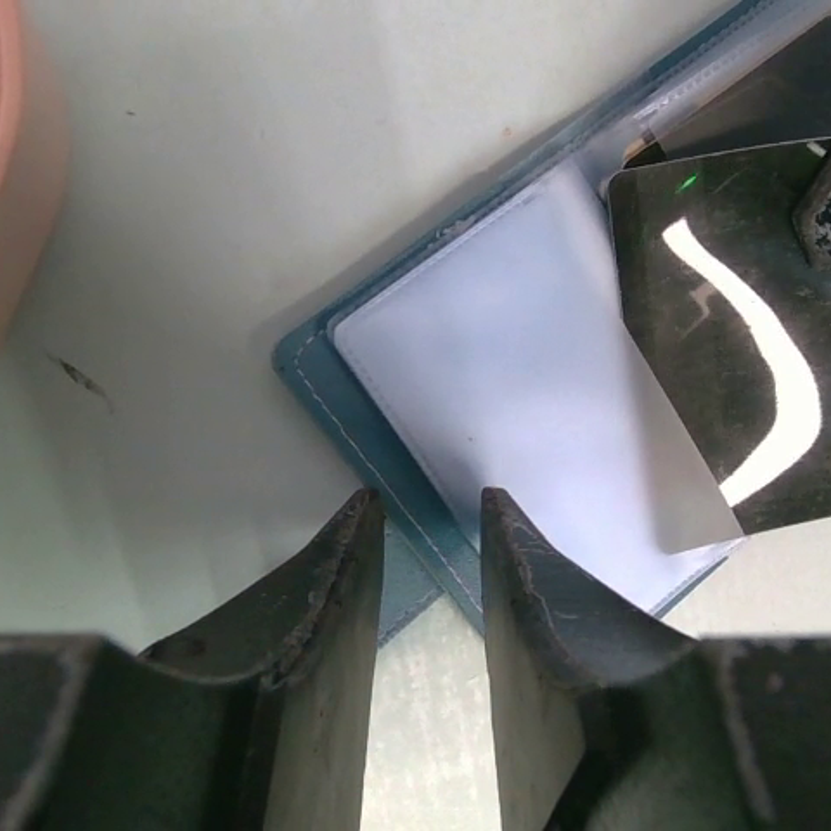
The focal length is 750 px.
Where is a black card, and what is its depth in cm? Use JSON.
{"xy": [755, 338], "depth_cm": 15.5}
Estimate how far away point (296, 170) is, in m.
0.142
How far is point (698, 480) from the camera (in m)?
0.164
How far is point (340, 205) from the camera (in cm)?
14.5
